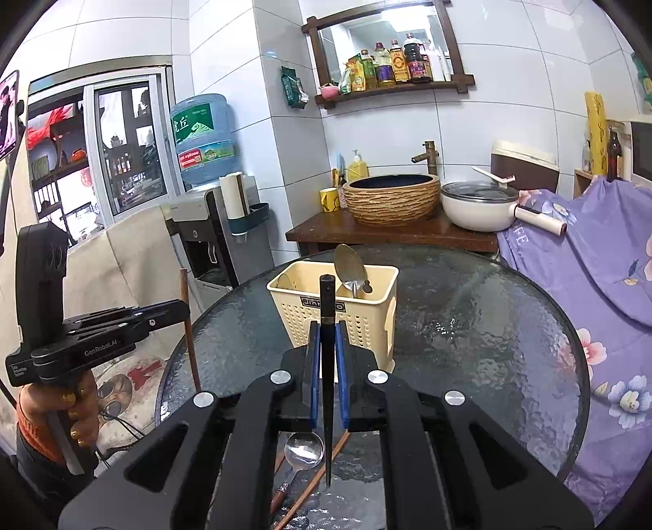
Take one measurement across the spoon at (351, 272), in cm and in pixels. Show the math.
True size ≈ 5.9 cm
Edges: (339, 244), (359, 289)
Apparent size = √((359 − 339)² + (289 − 244)²) = 49 px
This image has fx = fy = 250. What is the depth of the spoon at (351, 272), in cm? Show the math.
Distance from the camera = focal length × true size ÷ apparent size = 250 × 5.9 ÷ 49 = 30.1 cm
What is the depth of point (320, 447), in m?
0.221
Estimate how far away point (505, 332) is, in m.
0.328
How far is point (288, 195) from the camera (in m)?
1.018
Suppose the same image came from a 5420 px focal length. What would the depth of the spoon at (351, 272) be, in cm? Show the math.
Distance from the camera = focal length × true size ÷ apparent size = 5420 × 5.9 ÷ 49 = 652.6 cm
